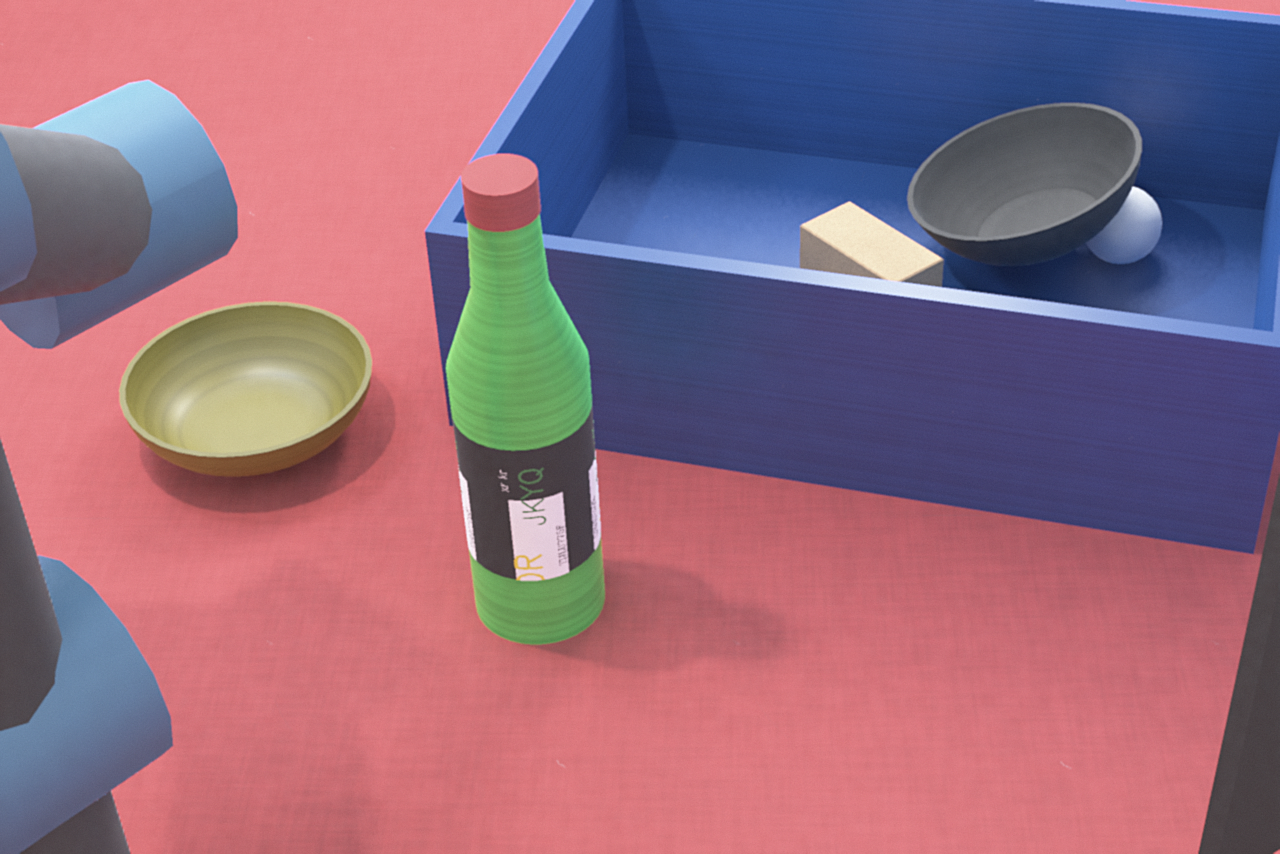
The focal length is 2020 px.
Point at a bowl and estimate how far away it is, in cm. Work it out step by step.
Pixel: (1027, 183)
Endpoints: (918, 223), (1140, 149)
Size in the image = √((1140 − 918)² + (223 − 149)²) = 234 px
Real size ≈ 12.3 cm
Distance from the camera = focal length × real size / size in the image = 2020 × 12.3 / 234 = 106.2 cm
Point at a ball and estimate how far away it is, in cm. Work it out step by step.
Pixel: (1129, 231)
Endpoints: (1106, 260), (1155, 203)
Size in the image = √((1155 − 1106)² + (260 − 203)²) = 75 px
Real size ≈ 4.0 cm
Distance from the camera = focal length × real size / size in the image = 2020 × 4.0 / 75 = 107.7 cm
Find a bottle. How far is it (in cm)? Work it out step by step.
Pixel: (523, 421)
Endpoints: (451, 404), (590, 393)
Size in the image = √((590 − 451)² + (404 − 393)²) = 139 px
Real size ≈ 5.8 cm
Distance from the camera = focal length × real size / size in the image = 2020 × 5.8 / 139 = 84.3 cm
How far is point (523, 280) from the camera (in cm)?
80.7
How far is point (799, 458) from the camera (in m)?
0.984
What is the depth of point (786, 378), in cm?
95.5
